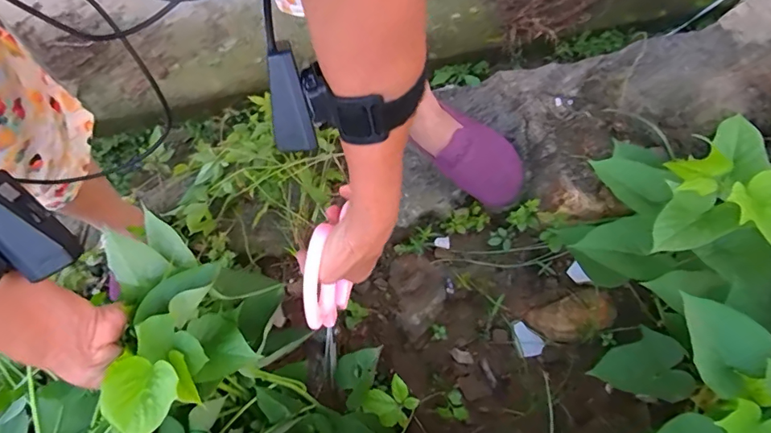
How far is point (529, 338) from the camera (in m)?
0.624
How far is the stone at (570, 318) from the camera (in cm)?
62.6
